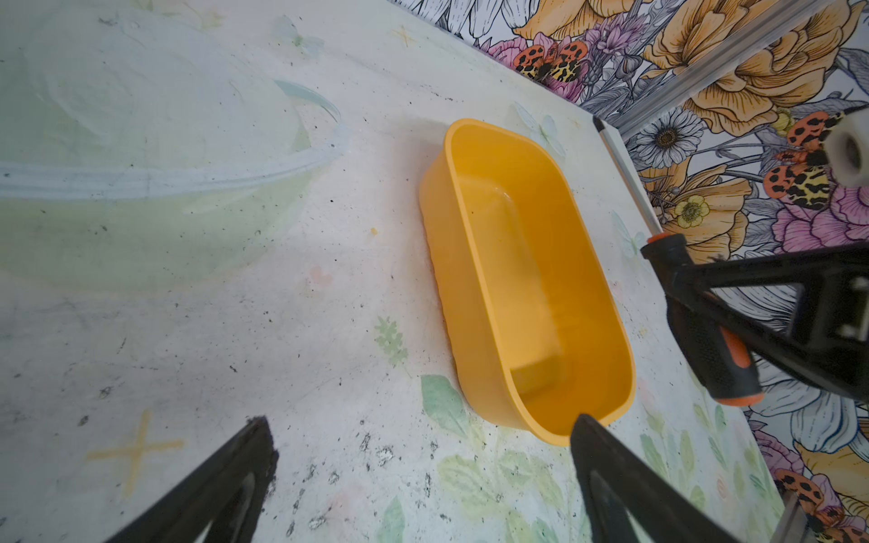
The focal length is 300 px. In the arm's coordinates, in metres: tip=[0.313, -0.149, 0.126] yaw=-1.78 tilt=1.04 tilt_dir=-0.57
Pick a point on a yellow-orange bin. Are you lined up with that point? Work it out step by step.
Yellow-orange bin: at (541, 347)
Where the gripper would land if lowered straight down: (323, 436)
Gap right in the picture ≈ 0.213 m
Gap up in the picture ≈ 0.072 m
Picture right, in the arm's axes = (cos(yaw), sin(yaw)) = (cos(-1.78), sin(-1.78)) = (-0.208, -0.978)
Picture up, in the arm's axes = (-sin(yaw), cos(yaw)) = (0.978, -0.208)
Move = gap right * picture right + gap up * picture up = 0.213 * (-0.208, -0.978) + 0.072 * (0.978, -0.208) = (0.026, -0.223) m
Target = tip + move = (0.313, -0.149) + (0.026, -0.223) = (0.339, -0.372) m
Distance to move = sqrt(0.026^2 + (-0.223)^2) = 0.225 m
Lined up (within 0.02 m)? 0.225 >= 0.02, so no
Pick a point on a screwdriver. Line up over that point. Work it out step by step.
Screwdriver: at (713, 349)
Where the gripper would land if lowered straight down: (323, 436)
Gap right in the picture ≈ 0.184 m
Gap up in the picture ≈ 0.040 m
Picture right, in the arm's axes = (cos(yaw), sin(yaw)) = (cos(-1.78), sin(-1.78)) = (-0.208, -0.978)
Picture up, in the arm's axes = (-sin(yaw), cos(yaw)) = (0.978, -0.208)
Move = gap right * picture right + gap up * picture up = 0.184 * (-0.208, -0.978) + 0.040 * (0.978, -0.208) = (0.001, -0.188) m
Target = tip + move = (0.313, -0.149) + (0.001, -0.188) = (0.314, -0.337) m
Distance to move = sqrt(0.001^2 + (-0.188)^2) = 0.188 m
Lined up before the move (within 0.02 m)? 0.188 >= 0.02, so no
